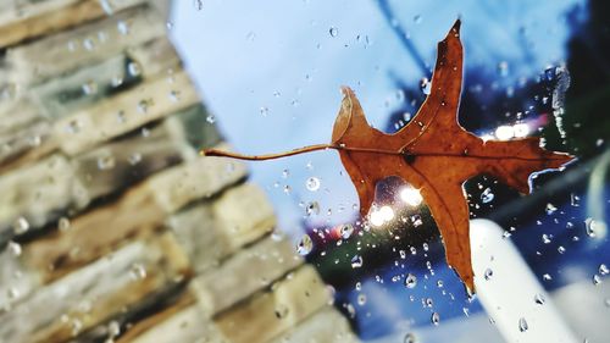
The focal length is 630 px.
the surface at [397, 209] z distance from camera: 10 inches
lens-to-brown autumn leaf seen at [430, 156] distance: 9 inches
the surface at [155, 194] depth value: 9 inches
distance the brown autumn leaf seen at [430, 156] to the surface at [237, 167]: 3 inches
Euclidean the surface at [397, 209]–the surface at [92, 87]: 5 inches
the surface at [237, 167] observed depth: 10 inches
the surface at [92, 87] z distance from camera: 9 inches
